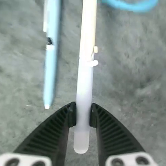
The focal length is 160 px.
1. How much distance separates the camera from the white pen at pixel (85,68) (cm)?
The white pen at pixel (85,68) sits about 12.7 centimetres away.
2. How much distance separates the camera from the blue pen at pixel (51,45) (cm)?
The blue pen at pixel (51,45) sits about 17.7 centimetres away.
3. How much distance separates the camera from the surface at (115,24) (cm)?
The surface at (115,24) sits about 18.3 centimetres away.
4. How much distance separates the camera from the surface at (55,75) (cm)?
The surface at (55,75) sits about 18.6 centimetres away.
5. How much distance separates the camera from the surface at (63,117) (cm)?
The surface at (63,117) sits about 11.0 centimetres away.
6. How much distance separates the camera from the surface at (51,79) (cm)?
The surface at (51,79) sits about 18.4 centimetres away.
